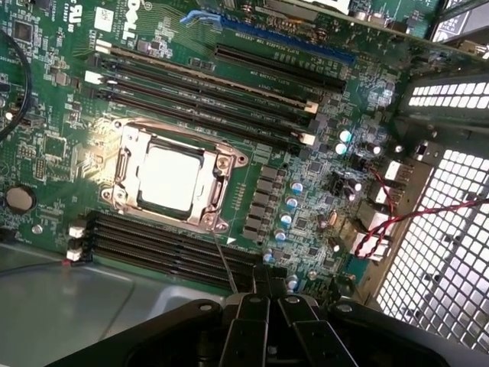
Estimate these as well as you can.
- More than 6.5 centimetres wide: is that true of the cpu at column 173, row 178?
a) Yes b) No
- b)
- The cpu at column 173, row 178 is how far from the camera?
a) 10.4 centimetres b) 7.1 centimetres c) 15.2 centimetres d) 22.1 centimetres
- d)
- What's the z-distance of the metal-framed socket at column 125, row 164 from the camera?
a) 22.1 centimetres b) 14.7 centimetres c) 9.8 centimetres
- a)
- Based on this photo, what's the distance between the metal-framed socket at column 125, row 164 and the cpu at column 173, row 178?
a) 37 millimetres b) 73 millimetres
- a)
